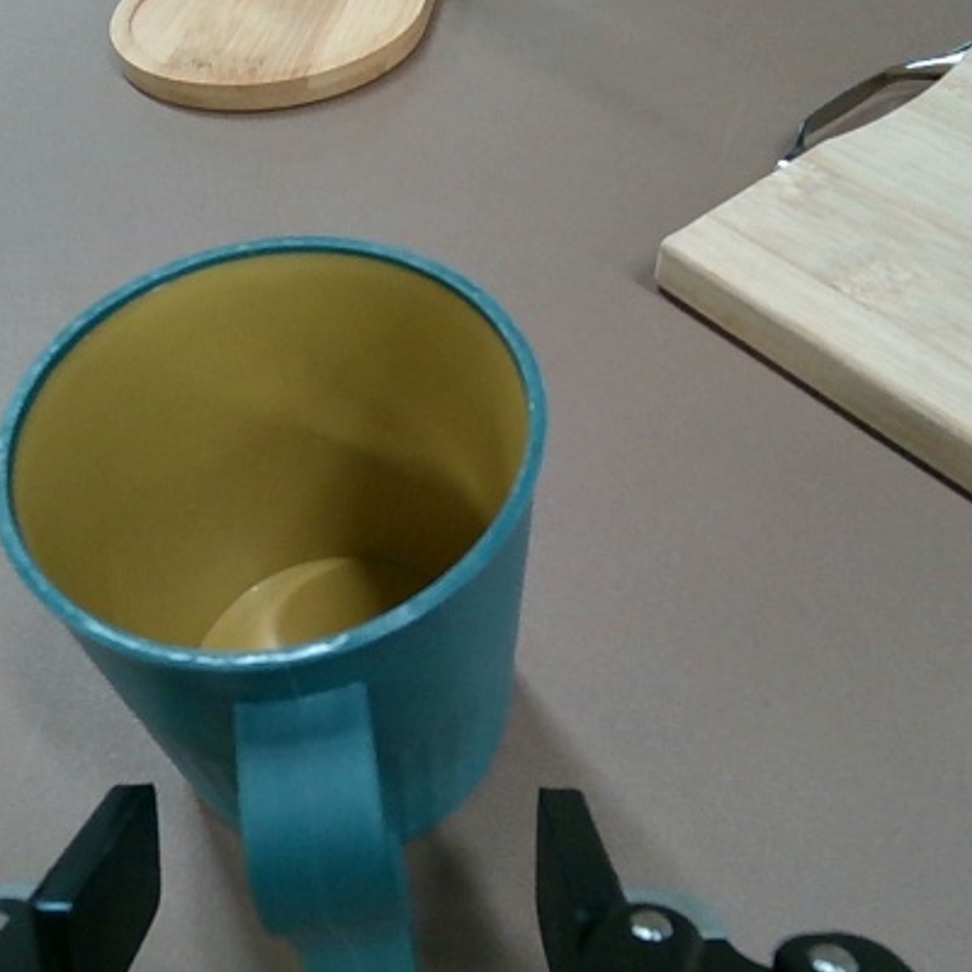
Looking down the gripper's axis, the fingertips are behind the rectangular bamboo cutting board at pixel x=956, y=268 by 5in.
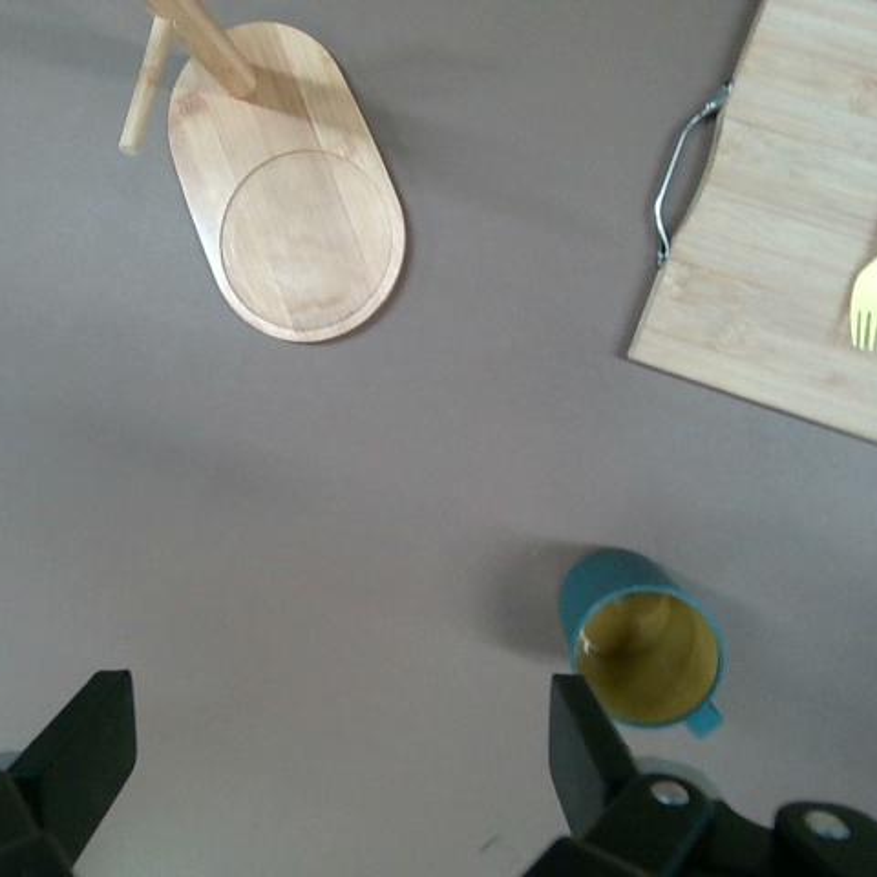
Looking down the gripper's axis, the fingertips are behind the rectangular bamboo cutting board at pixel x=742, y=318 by 11in.
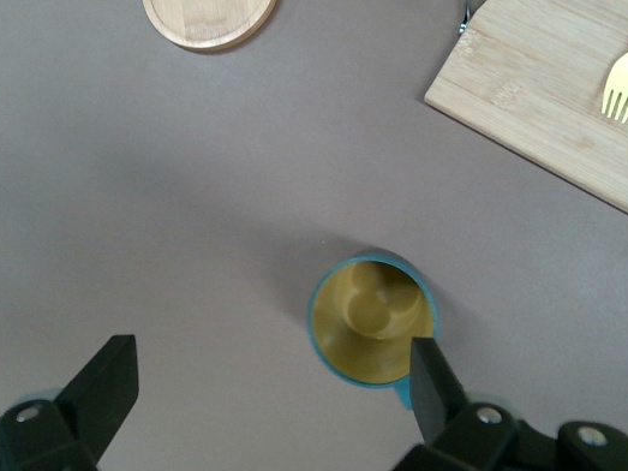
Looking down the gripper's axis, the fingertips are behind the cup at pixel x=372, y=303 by 8in.
